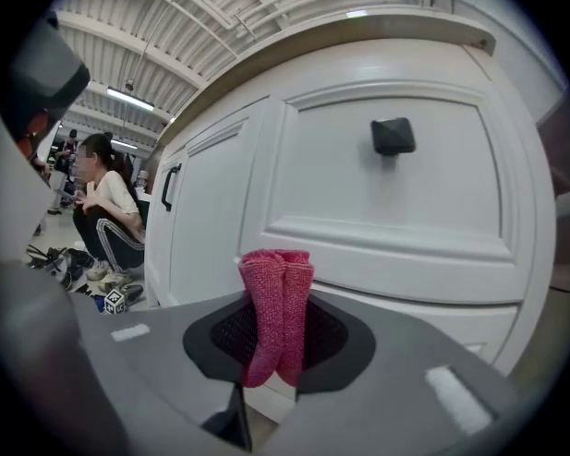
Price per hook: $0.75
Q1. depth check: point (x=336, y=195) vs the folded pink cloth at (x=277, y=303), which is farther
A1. point (x=336, y=195)

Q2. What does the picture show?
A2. A wide-angle gripper view of a pink knitted item in front of a white cabinet, with a person crouching in the background.

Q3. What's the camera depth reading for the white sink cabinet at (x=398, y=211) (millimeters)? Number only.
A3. 85

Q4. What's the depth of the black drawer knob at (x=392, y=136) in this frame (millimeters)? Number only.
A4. 73

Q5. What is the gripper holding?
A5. It is holding a folded pink knitted item that looks like a sock or cloth.

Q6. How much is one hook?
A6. $0.75

